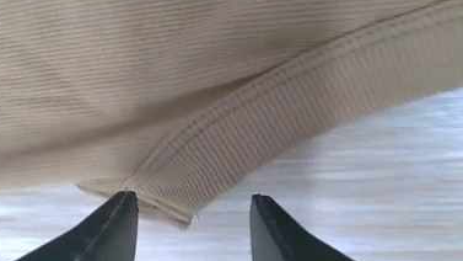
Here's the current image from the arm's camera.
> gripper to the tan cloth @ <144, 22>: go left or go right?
left
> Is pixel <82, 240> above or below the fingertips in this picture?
below
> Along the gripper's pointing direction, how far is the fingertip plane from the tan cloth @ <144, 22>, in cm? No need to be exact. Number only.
4
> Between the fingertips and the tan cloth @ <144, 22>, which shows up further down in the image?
the fingertips
